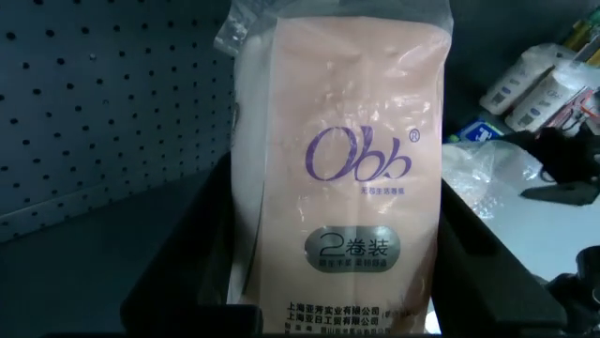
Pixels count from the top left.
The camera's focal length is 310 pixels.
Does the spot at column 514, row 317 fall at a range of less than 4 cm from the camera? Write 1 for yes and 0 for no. 0
